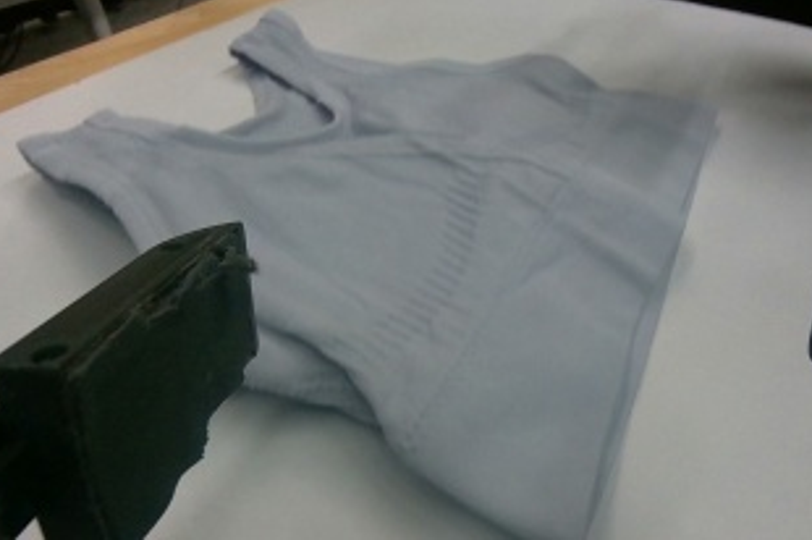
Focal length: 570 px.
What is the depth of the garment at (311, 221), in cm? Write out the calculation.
Real size ~ 31.1 cm
Endpoints: (49, 134), (651, 334)
Apparent size = sqrt((651 - 49)**2 + (334 - 134)**2) = 634 px
Depth = focal length * real size / apparent size = 570 * 31.1 / 634 = 28.0 cm
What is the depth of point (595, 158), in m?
0.317
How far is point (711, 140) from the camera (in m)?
0.362
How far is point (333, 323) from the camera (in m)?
0.195
